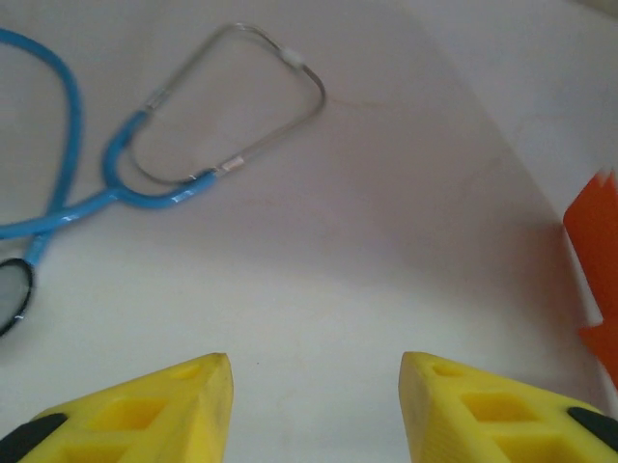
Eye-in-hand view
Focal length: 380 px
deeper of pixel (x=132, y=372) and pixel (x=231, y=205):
pixel (x=231, y=205)
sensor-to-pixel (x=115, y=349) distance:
0.223 meters
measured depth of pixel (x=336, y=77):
0.347 meters
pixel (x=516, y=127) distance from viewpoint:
0.395 meters
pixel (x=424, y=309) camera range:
0.290 meters
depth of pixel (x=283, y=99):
0.321 meters
